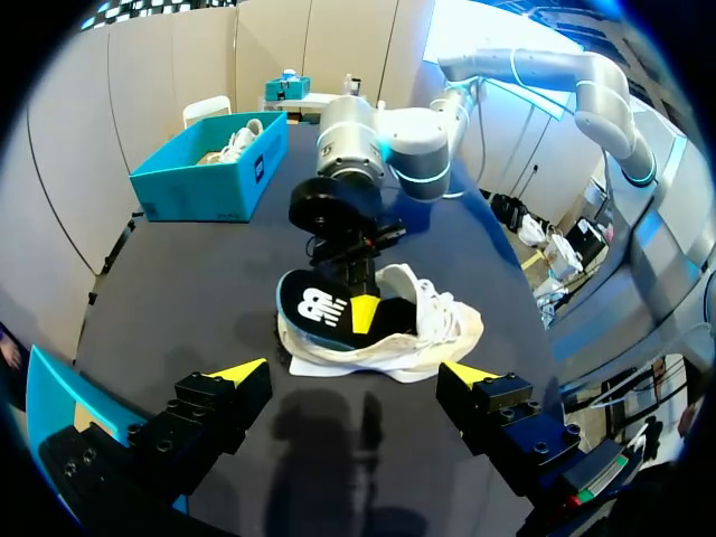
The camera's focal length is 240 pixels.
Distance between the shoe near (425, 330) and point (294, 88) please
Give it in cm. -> It comes to 186.9 centimeters.
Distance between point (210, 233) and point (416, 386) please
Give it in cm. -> It comes to 46.7 centimeters.
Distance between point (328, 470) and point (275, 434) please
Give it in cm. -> It comes to 8.0 centimeters.
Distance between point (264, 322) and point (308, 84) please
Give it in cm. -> It comes to 197.8 centimeters.
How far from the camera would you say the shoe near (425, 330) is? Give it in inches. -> Somewhere near 9.7 inches.
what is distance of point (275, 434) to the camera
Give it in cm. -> The camera is 23.4 centimeters from point (275, 434).
